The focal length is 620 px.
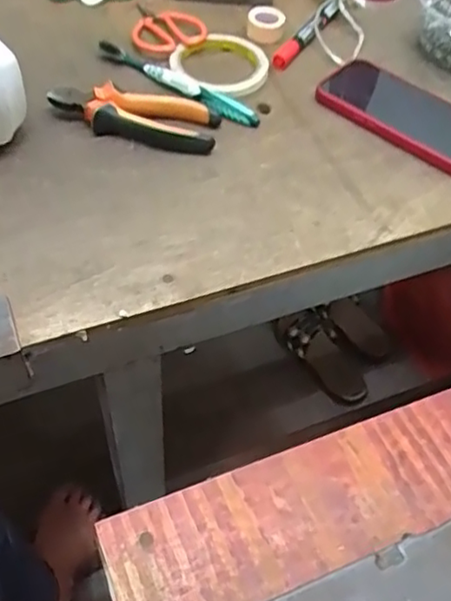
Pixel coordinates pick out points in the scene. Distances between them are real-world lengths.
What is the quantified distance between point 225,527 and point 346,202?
0.919ft

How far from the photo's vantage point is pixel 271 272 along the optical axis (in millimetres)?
474

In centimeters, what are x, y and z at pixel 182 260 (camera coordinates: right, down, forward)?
(-3.3, -3.0, 48.0)

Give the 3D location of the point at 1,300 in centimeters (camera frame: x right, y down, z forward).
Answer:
(-15.6, 0.0, 42.9)

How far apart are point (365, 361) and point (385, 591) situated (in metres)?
0.956

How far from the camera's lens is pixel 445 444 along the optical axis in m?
0.440

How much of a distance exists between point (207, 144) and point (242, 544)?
327 millimetres

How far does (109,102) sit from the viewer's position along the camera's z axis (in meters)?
0.545

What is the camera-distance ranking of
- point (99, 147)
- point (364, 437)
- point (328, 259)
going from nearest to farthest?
point (364, 437)
point (328, 259)
point (99, 147)

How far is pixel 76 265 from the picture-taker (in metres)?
0.458

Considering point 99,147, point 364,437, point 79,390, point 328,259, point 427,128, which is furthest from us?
point 79,390

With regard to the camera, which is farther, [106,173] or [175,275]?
[106,173]

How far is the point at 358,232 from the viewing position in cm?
50.6

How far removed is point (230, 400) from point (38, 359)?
836mm

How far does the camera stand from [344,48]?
0.690m

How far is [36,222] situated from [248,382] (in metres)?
0.806

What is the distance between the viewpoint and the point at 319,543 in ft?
1.299

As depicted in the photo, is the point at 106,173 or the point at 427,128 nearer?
the point at 106,173

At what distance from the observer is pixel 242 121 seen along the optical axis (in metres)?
0.573

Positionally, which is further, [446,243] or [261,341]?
[261,341]

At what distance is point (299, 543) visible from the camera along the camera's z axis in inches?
15.44

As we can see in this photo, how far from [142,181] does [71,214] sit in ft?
0.224

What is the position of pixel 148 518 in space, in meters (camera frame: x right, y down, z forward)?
(-0.050, 0.139, 0.396)
